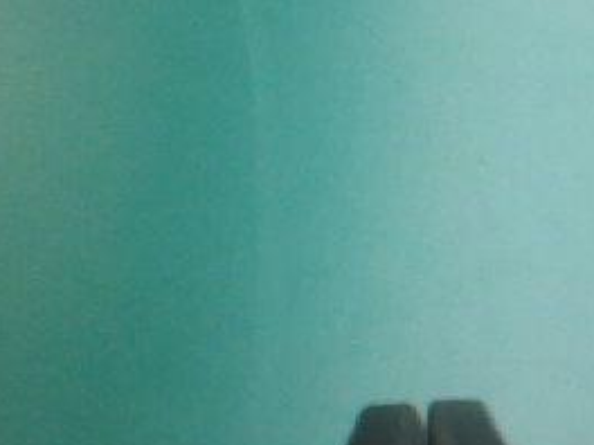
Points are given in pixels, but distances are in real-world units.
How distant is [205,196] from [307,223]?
1.39 inches

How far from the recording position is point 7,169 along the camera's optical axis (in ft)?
1.253

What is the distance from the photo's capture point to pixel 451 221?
0.382 meters

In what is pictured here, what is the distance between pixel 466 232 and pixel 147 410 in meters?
0.121

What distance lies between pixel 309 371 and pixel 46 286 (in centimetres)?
8.8

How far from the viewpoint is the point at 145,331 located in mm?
363

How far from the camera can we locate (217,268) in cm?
37.2

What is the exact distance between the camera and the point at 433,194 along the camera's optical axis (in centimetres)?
38.6

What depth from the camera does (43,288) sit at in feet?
1.204

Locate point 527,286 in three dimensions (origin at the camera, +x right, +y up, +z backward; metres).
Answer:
(0.078, -0.022, -0.374)

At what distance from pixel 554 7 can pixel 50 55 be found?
0.187m

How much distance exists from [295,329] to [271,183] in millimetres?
53

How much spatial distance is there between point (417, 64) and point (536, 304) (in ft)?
0.330

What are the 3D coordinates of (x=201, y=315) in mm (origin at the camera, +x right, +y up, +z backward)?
(-30, -30, -366)

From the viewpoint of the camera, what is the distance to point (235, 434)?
351mm

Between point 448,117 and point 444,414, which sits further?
point 448,117

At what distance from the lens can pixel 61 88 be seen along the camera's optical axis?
0.395m

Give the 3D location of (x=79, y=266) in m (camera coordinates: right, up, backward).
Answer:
(-0.069, -0.014, -0.370)

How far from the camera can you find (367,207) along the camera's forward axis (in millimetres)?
383

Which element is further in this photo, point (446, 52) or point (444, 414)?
point (446, 52)

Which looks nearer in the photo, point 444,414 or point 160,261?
point 444,414
